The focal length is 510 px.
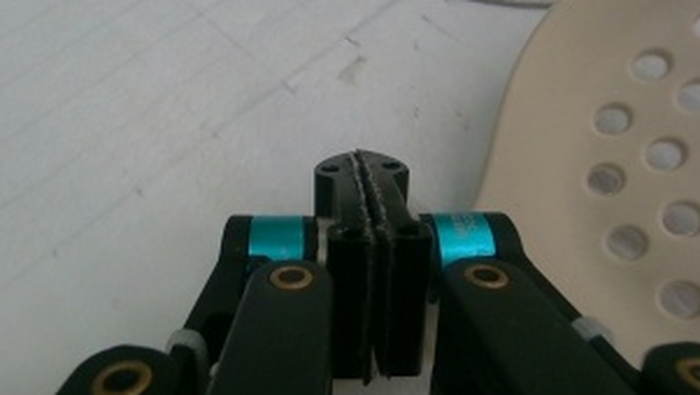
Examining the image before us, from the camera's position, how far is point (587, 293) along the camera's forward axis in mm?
98

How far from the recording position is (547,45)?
0.114 metres

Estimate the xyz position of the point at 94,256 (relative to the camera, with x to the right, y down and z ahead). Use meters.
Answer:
(-0.060, 0.014, 0.113)

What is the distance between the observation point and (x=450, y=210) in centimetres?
11.9

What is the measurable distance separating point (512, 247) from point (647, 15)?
0.072m

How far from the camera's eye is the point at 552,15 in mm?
114

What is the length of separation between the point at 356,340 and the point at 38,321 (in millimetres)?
76

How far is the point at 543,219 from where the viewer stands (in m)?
0.101

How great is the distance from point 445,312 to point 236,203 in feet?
0.212

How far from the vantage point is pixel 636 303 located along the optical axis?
0.097 metres

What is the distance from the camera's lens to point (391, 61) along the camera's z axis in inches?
5.51

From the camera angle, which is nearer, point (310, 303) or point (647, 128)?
point (310, 303)

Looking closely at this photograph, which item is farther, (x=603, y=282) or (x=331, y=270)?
(x=603, y=282)

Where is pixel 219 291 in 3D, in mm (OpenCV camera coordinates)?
(-19, 14, 74)

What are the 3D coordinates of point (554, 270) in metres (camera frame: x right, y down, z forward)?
(0.038, 0.014, 0.099)

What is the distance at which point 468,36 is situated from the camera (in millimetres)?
144

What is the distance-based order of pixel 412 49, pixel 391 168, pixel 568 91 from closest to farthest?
pixel 391 168, pixel 568 91, pixel 412 49

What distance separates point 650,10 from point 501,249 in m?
0.074

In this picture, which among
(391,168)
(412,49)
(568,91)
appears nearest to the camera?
(391,168)

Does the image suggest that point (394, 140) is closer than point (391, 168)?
No

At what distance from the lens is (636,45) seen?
11.6 centimetres

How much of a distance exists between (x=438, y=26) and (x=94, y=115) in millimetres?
100

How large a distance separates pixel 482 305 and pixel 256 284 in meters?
0.029
